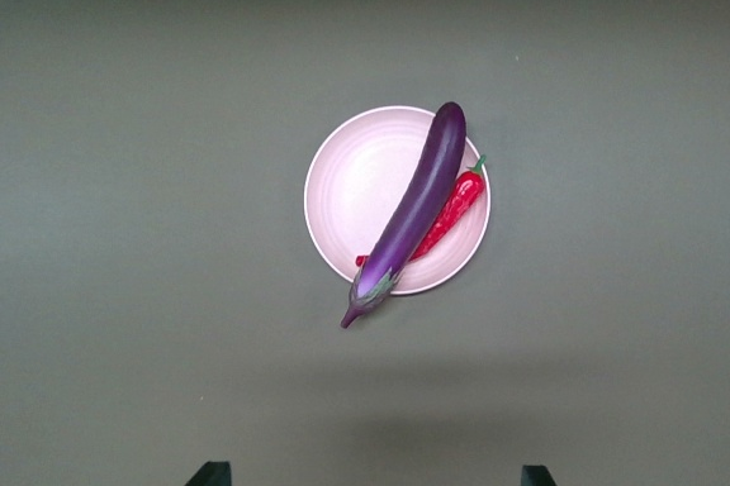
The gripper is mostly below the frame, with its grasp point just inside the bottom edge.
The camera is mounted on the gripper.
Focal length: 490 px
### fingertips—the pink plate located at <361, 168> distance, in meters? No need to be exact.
0.42 meters.

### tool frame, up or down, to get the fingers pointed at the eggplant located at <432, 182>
Up.

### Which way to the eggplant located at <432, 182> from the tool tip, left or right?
Right.

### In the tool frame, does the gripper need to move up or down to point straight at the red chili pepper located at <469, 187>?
Up.

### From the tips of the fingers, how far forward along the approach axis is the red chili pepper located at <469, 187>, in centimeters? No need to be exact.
36 centimeters.

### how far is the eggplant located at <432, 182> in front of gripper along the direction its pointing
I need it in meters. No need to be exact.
0.33 meters.

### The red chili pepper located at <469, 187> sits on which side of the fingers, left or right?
Right.

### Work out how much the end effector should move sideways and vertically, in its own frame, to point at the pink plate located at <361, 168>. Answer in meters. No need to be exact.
Left 0.04 meters and up 0.16 meters.

